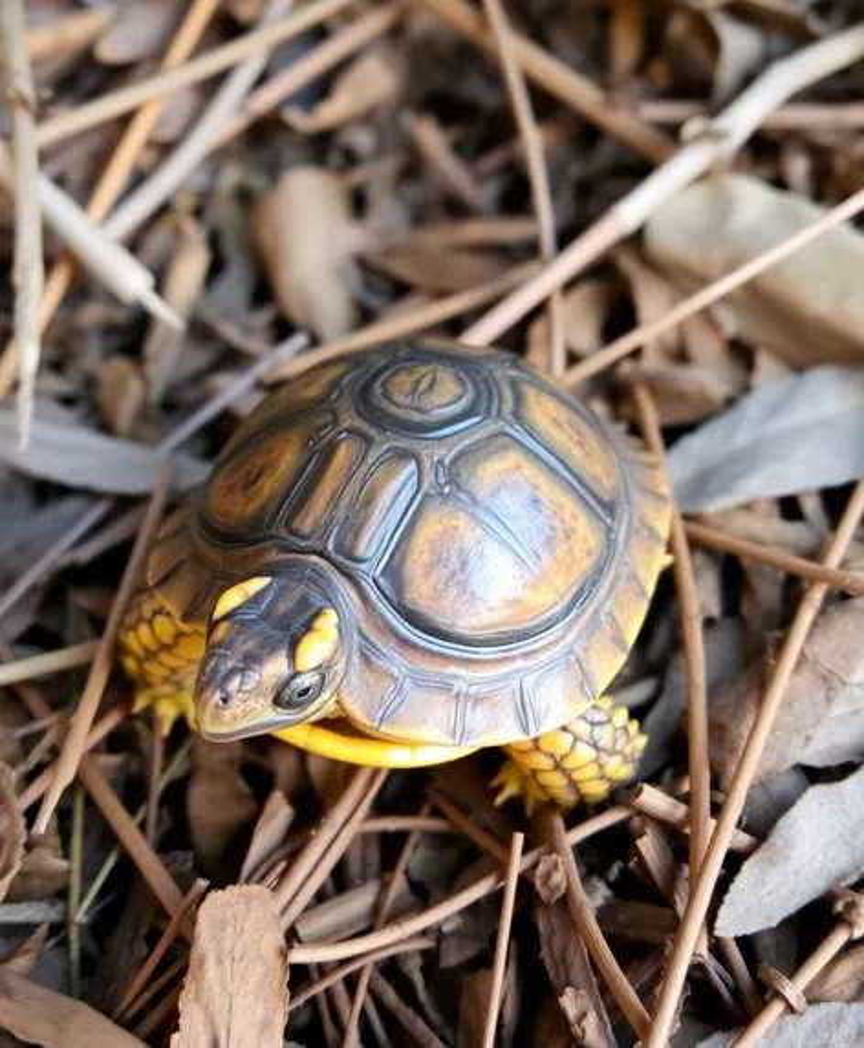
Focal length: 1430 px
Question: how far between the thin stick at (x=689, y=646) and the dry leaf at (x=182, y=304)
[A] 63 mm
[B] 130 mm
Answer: [B]

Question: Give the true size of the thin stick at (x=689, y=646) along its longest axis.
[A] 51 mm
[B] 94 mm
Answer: [B]

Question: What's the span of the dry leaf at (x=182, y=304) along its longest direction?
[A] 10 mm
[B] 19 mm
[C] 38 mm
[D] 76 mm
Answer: [C]

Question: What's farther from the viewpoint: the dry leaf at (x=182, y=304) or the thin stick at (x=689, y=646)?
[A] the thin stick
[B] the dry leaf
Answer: [B]

